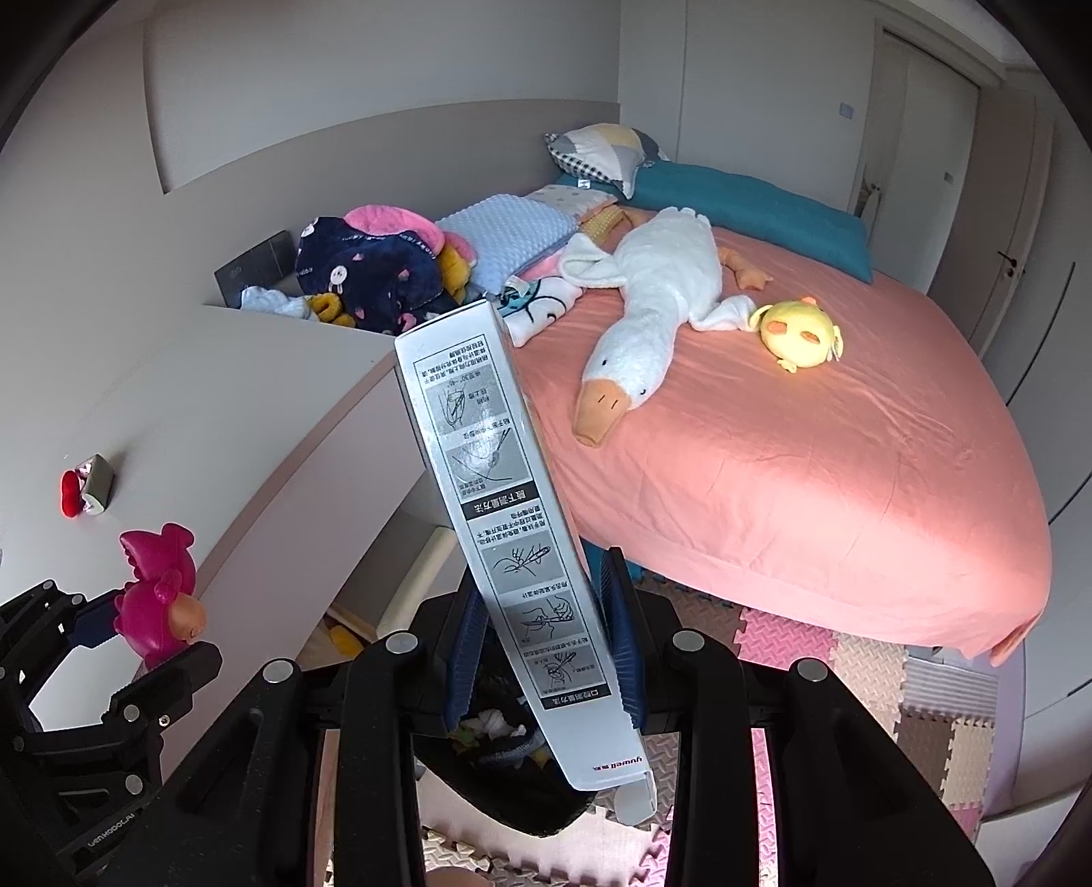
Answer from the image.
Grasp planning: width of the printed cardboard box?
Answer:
About 0.026 meters.
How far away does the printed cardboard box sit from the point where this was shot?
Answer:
About 0.096 meters.
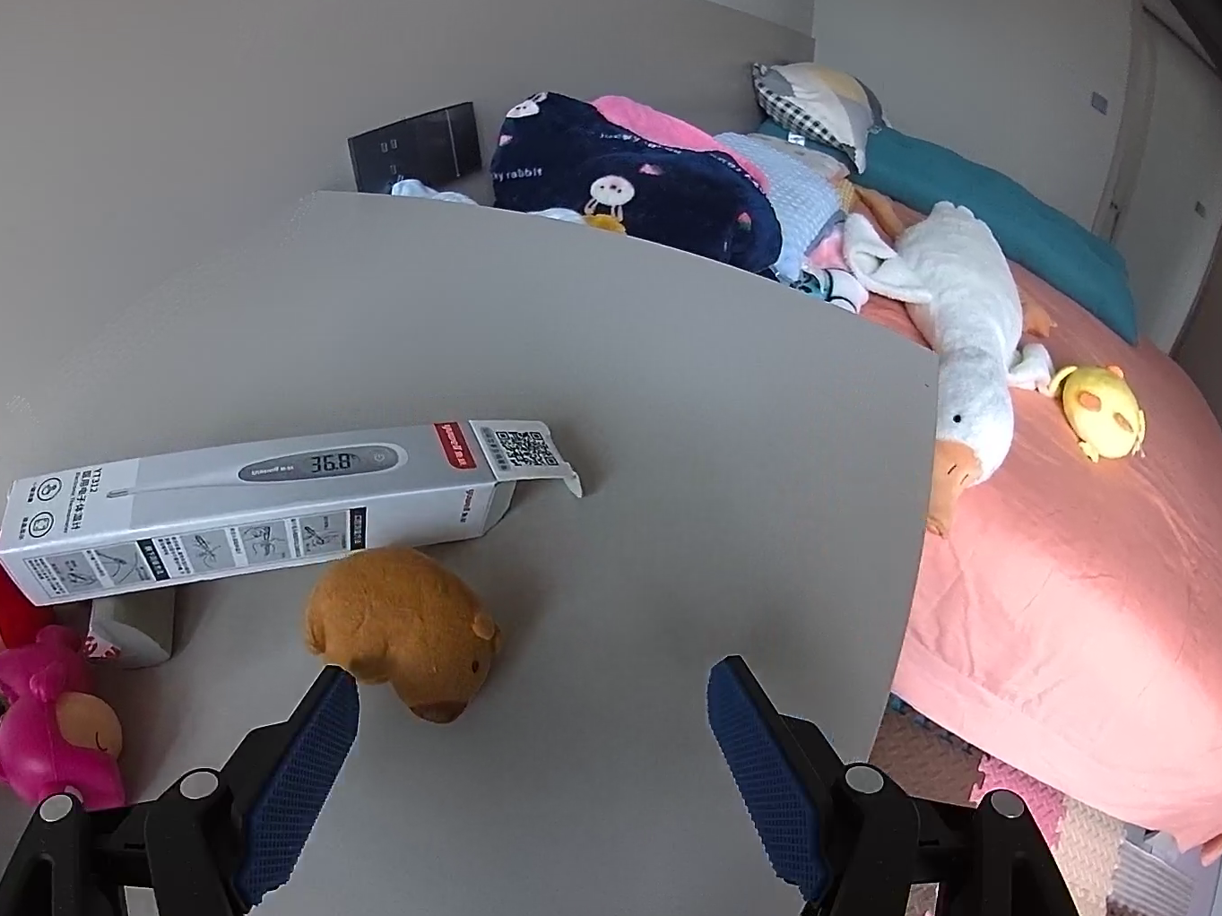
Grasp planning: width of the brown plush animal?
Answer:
About 0.045 meters.
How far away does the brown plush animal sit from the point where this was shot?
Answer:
About 0.119 meters.
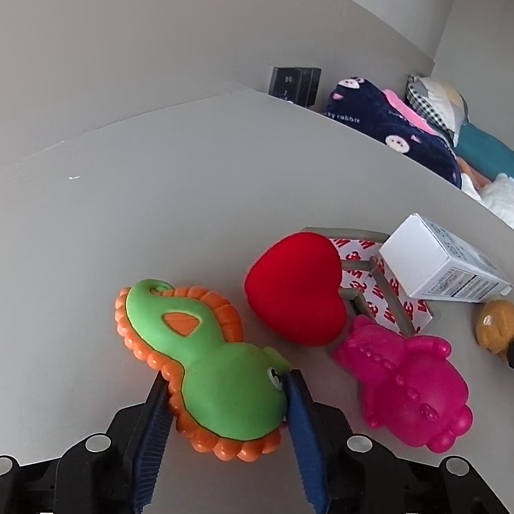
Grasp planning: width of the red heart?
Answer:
About 0.040 meters.
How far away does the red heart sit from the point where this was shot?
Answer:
About 0.131 meters.
